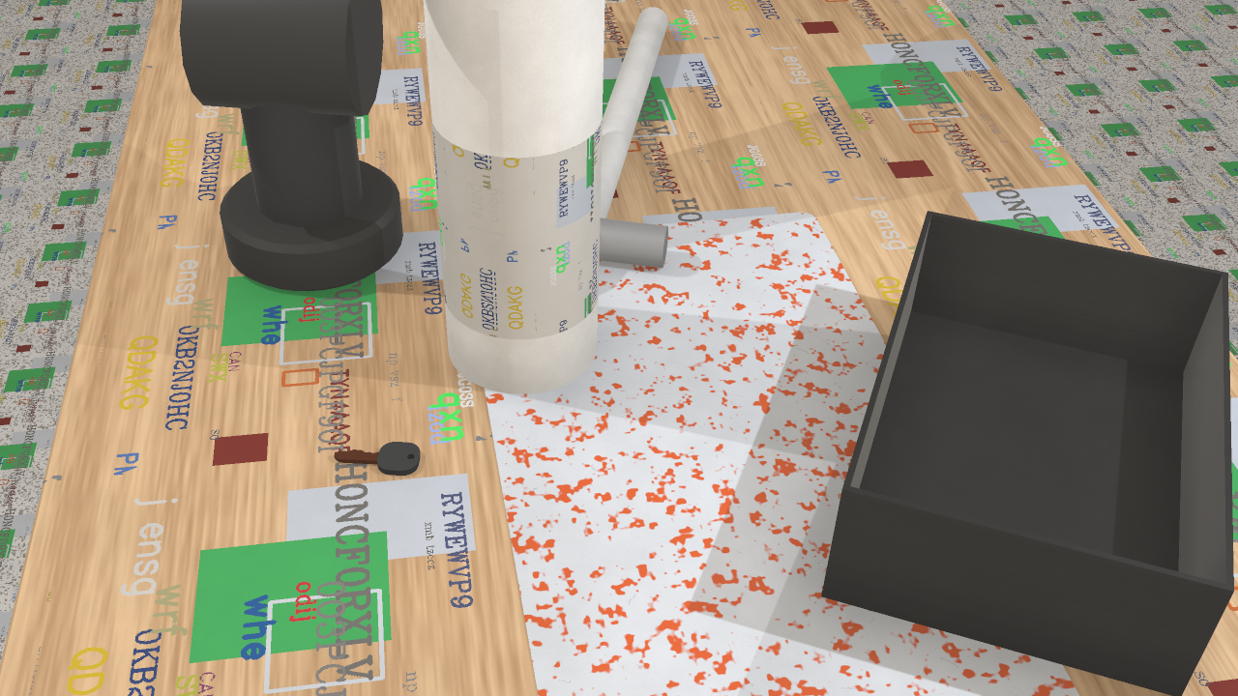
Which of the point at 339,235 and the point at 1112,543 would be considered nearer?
the point at 1112,543

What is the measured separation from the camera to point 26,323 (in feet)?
7.08

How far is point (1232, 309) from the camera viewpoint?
2.28 meters

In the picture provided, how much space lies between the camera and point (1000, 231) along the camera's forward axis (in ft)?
2.47

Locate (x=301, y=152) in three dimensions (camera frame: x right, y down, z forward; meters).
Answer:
(-0.187, -0.115, 0.771)

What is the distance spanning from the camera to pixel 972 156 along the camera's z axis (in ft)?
3.14

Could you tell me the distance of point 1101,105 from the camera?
2832 millimetres

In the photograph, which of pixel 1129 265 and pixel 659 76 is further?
pixel 659 76

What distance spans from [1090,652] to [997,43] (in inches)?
105.42

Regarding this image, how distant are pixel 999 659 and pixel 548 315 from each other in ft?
0.94

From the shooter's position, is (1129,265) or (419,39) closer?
(1129,265)

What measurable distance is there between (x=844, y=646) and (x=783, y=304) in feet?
0.86

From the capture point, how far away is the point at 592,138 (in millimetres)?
663

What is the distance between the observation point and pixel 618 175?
0.89 m

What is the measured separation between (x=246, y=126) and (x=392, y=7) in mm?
384

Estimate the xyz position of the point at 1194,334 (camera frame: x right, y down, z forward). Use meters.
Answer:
(0.330, -0.007, 0.750)

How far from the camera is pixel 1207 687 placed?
0.60m
